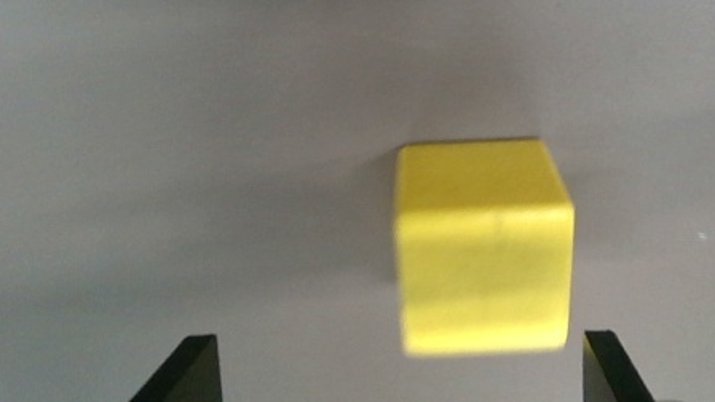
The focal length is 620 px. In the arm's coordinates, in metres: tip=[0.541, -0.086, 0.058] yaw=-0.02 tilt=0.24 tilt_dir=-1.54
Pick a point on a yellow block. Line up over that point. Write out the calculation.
Yellow block: pixel (482, 227)
Where the gripper would land: (404, 291)
Offset right in the image ≈ 0.023 m
Offset up in the image ≈ 0.020 m
Image right, in the arm's axes = (cos(yaw), sin(yaw)) = (cos(-0.02), sin(-0.02)) = (1.000, -0.020)
Image up, in the arm's axes = (-sin(yaw), cos(yaw)) = (0.020, 1.000)
Move = offset right × image right + offset up × image up = 0.023 × (1.000, -0.020) + 0.020 × (0.020, 1.000) = (0.023, 0.020) m
Goal = tip + move = (0.541, -0.086) + (0.023, 0.020) = (0.564, -0.066) m
Length of the move = √(0.023² + 0.020²) = 0.030 m
Already lined up (within 0.02 m)? 0.030 ≥ 0.02, so no
